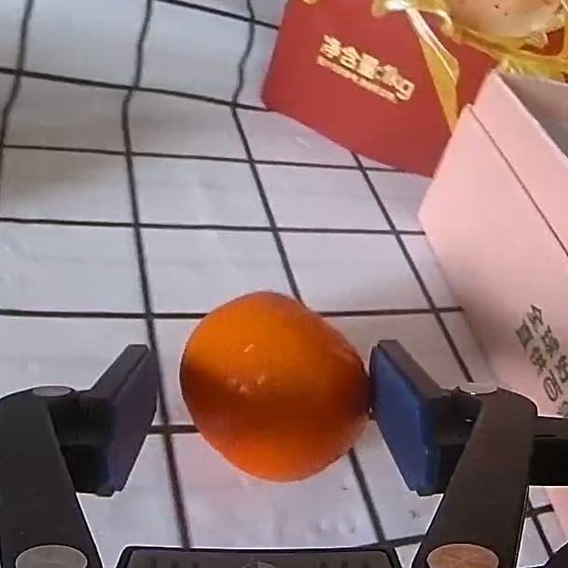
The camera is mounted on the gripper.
I'm curious how wide the mandarin at (273, 385) is. Report lengths in centimetres.
=> Somewhere near 4.1 centimeters.
Tell which is farther away: the mandarin at (273, 385) or the cloth at (31, 97).
=> The cloth is further.
In the actual world, the mandarin at (273, 385) is how far from the cloth at (31, 97) (centimetres)?
=> Roughly 16.5 centimeters in a straight line.
